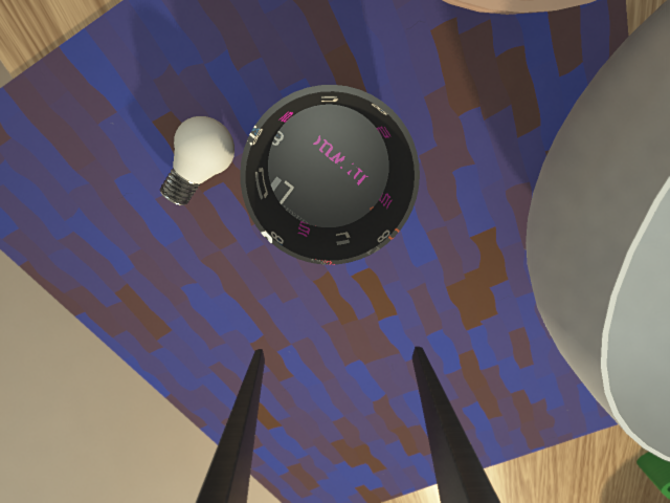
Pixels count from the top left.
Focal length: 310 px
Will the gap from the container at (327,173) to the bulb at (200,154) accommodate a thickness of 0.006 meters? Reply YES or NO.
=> YES
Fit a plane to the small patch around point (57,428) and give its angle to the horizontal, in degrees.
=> 90°
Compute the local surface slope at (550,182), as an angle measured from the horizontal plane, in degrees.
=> 72°
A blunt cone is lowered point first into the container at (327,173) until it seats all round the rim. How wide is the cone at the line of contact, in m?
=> 0.086 meters
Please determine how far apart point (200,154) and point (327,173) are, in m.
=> 0.073 meters
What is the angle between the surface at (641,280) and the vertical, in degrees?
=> 53°
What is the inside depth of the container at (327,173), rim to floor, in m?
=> 0.038 meters
